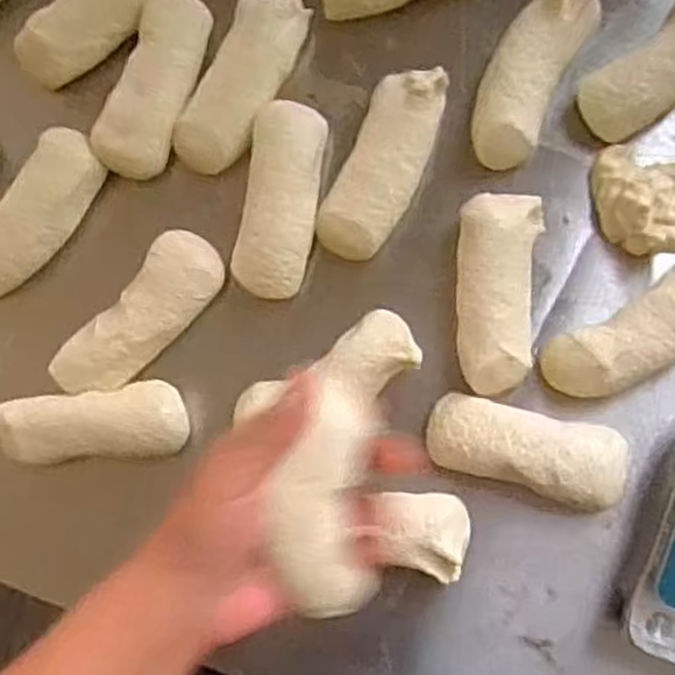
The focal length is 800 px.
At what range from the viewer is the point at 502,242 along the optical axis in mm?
431

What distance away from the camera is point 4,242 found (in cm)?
47.3

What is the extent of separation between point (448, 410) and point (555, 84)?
7.74 inches

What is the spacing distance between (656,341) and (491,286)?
0.09 meters

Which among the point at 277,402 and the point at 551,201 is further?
the point at 551,201

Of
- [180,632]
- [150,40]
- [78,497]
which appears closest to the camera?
[180,632]

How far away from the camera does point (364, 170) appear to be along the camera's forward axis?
45.2cm

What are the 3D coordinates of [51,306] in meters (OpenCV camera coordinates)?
(-0.177, -0.019, 0.501)

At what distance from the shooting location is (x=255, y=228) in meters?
0.46

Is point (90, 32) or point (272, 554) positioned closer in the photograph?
point (272, 554)

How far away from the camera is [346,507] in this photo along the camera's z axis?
1.101ft

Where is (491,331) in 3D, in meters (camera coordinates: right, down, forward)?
(0.083, -0.003, 0.429)

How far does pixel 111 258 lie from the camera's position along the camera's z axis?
50.2 centimetres

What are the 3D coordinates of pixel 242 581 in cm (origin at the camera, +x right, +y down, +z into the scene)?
(-3.9, 10.0, 32.8)

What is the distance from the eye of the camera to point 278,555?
13.00 inches

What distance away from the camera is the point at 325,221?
0.45 m

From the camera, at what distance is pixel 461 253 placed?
442 millimetres

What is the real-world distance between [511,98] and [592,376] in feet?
0.52

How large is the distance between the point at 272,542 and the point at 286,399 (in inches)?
2.34

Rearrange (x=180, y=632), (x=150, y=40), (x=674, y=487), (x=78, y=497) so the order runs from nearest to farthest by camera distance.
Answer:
(x=180, y=632), (x=674, y=487), (x=150, y=40), (x=78, y=497)

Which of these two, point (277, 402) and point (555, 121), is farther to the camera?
point (555, 121)

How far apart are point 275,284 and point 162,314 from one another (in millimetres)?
65
